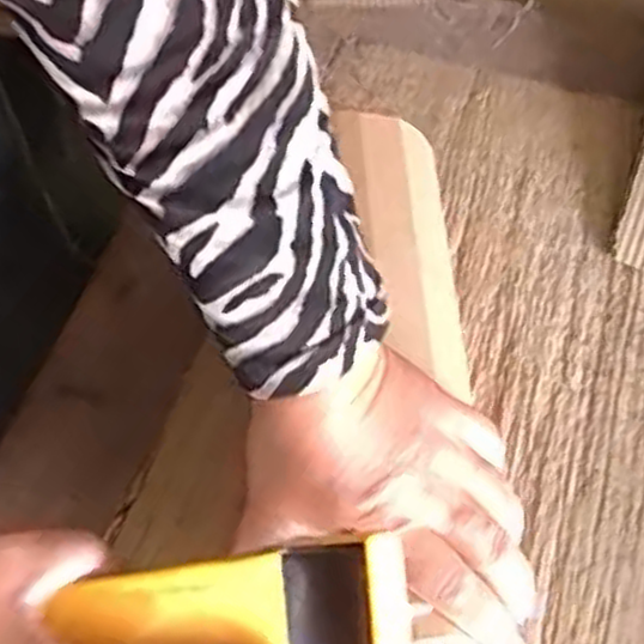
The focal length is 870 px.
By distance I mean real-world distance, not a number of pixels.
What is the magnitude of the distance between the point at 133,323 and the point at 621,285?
12.60 inches

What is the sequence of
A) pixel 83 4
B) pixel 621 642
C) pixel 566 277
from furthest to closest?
pixel 566 277
pixel 621 642
pixel 83 4

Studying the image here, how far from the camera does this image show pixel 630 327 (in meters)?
0.56

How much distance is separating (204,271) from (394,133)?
0.697 feet

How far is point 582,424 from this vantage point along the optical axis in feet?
1.74

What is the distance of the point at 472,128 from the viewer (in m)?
0.64

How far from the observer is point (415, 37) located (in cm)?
68.7

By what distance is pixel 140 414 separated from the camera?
21.22 inches

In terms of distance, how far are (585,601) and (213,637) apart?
0.843 ft

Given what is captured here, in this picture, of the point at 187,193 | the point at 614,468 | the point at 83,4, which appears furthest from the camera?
the point at 614,468

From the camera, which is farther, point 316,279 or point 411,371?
point 411,371

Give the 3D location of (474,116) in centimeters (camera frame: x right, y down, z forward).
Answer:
(11.5, -15.5, 64.2)

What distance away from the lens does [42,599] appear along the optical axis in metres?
0.28

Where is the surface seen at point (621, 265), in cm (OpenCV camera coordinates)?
(20.3, -3.9, 58.2)

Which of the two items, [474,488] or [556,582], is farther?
[556,582]

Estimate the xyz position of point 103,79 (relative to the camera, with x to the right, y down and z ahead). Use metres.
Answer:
(-0.075, -0.084, 0.297)

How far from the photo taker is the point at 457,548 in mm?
378

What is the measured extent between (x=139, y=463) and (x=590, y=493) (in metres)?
0.27

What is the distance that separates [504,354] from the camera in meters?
0.55

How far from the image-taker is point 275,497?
14.97 inches

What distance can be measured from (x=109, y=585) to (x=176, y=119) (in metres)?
0.16

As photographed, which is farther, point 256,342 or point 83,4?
point 256,342

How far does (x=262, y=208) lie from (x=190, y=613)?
0.14m
